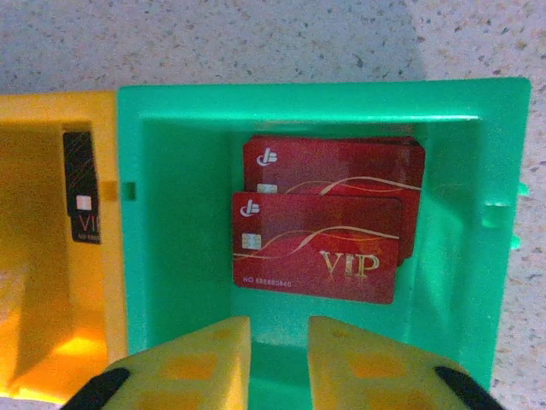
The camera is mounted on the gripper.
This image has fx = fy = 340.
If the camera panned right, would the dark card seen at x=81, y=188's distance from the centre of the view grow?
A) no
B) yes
B) yes
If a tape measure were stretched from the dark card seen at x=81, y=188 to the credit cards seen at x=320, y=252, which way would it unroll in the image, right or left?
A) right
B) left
A) right
